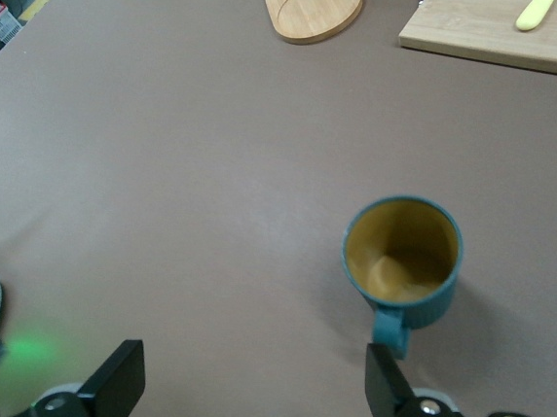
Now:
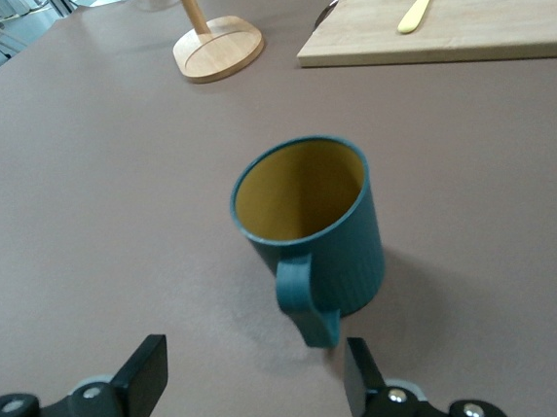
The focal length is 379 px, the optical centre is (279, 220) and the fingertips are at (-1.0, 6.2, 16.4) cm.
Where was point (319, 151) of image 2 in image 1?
[418, 208]
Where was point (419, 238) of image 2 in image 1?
[489, 274]
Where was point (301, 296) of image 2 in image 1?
[392, 340]
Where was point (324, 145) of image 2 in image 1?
[424, 207]
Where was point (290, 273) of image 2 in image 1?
[385, 322]
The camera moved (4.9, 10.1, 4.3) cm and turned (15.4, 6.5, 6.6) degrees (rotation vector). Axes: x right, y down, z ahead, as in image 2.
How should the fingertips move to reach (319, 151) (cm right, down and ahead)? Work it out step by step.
Same point in image 1: (418, 208)
Lens distortion: small
Without the rotation = (418, 208) rotated by (-15.4, -6.5, -6.6) degrees = (377, 297)
Disparity in y = 297 - 151 = 146 px
Pixels from centre = 297 - 220 = 77 px
Depth = (focal length * move down - pixels from centre * move ahead) / disparity = (379 * 10.1 - 77 * 4.3) / 146 = (3827.9 - 331.1) / 146 = 3496.8 / 146 = 24.0 cm
Right of the camera = (x - centre x) * depth / focal length = (319 - 279) * 24.0 / 379 = 2.5 cm
Down from the camera = (y - centre y) * depth / focal length = (151 - 220) * 24.0 / 379 = -4.4 cm
Offset = (right, down, depth) - fingertips = (2.5, -4.4, 24.0) - (-1.0, 6.2, 16.4) = (3.5, -10.6, 7.6) cm
Between the fingers? no
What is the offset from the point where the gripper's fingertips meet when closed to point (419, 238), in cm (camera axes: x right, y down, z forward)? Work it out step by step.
Same point in image 1: (489, 274)
Lens distortion: small
Without the rotation = (489, 274) rotated by (-15.4, -6.5, -6.6) degrees = (458, 355)
Disparity in y = 355 - 238 = 117 px
Pixels from centre = 355 - 220 = 135 px
Depth = (focal length * move down - pixels from centre * move ahead) / disparity = (379 * 10.1 - 135 * 4.3) / 117 = (3827.9 - 580.5) / 117 = 3247.4 / 117 = 27.8 cm
Right of the camera = (x - centre x) * depth / focal length = (419 - 279) * 27.8 / 379 = 10.3 cm
Down from the camera = (y - centre y) * depth / focal length = (238 - 220) * 27.8 / 379 = 1.3 cm
Offset = (right, down, depth) - fingertips = (10.3, 1.3, 27.8) - (-1.0, 6.2, 16.4) = (11.3, -4.9, 11.4) cm
Between the fingers? no
